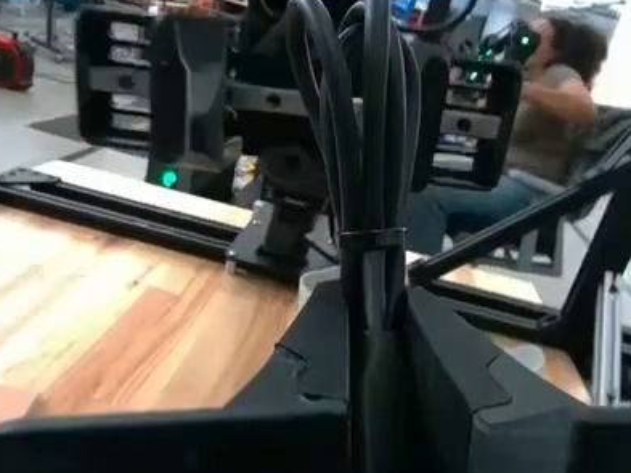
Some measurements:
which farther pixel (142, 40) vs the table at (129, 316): The table at (129, 316)
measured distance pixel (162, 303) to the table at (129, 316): 4.0 cm
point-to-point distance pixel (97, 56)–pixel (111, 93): 1.5 cm
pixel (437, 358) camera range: 7.3 cm
